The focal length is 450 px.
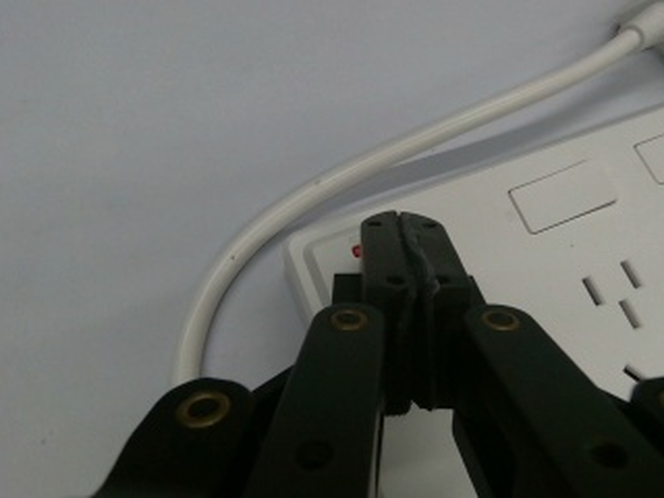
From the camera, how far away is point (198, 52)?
16.2cm

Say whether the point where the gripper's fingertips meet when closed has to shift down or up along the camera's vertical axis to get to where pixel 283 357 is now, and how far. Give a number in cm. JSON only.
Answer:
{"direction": "down", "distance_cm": 2.4}

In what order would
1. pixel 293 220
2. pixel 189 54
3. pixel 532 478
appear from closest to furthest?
pixel 532 478 < pixel 293 220 < pixel 189 54

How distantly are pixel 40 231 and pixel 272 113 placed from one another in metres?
0.08

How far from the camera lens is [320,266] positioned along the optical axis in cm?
11.2

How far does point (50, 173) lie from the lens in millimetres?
146

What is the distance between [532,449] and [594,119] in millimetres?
149

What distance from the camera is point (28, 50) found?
160mm

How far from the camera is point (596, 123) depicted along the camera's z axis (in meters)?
0.16

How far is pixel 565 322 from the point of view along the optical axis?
110mm

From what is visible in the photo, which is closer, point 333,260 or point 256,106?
point 333,260

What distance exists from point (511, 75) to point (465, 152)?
3.9 centimetres

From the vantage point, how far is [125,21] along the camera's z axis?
16.5cm

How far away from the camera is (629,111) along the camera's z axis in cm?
16.1

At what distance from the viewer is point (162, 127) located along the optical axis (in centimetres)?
15.2

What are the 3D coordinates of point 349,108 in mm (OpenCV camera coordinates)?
(6, -49, 157)

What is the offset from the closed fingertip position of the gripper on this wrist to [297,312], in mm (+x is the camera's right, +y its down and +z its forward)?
(-28, 11, 22)

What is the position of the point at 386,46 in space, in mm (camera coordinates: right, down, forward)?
(21, -75, 166)

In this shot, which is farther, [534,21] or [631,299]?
[534,21]

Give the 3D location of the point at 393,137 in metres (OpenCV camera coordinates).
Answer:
(0.021, -0.038, 0.154)

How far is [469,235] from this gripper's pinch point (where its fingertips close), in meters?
0.02

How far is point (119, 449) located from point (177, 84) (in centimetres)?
11.5

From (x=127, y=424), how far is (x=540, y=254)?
0.12m

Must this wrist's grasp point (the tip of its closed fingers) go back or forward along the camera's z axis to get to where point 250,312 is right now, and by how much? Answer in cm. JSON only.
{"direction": "forward", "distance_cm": 2.2}

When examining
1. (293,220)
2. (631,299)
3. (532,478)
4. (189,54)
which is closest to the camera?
(532,478)

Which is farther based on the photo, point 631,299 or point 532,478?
point 631,299

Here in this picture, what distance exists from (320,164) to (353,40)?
0.175 feet
